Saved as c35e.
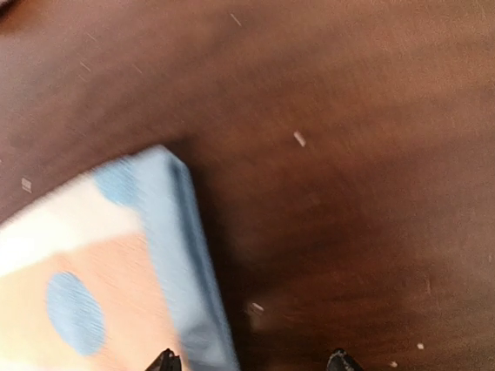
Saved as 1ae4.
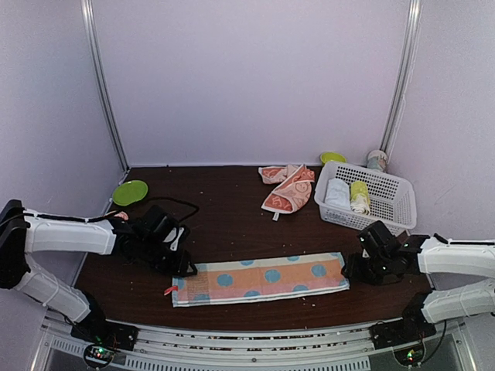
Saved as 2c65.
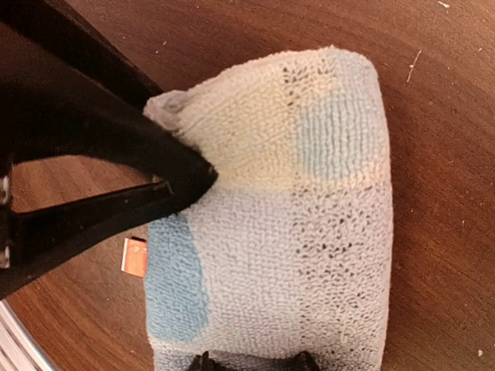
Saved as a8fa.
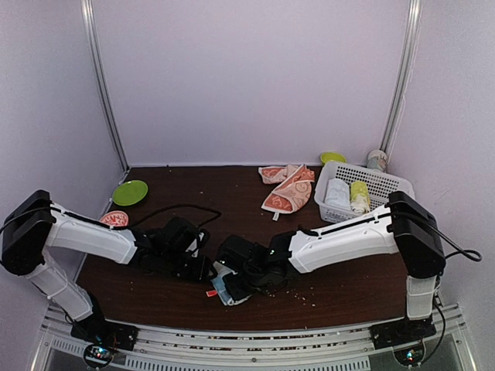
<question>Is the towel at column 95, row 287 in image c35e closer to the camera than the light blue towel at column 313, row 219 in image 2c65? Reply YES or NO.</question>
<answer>NO</answer>
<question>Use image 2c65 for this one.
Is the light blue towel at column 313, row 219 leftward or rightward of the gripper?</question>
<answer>Right</answer>
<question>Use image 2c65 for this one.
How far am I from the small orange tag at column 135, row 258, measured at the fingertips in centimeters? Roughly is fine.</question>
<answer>7 centimetres</answer>
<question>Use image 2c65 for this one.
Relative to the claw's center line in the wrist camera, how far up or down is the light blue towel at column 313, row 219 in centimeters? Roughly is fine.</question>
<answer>5 centimetres up</answer>
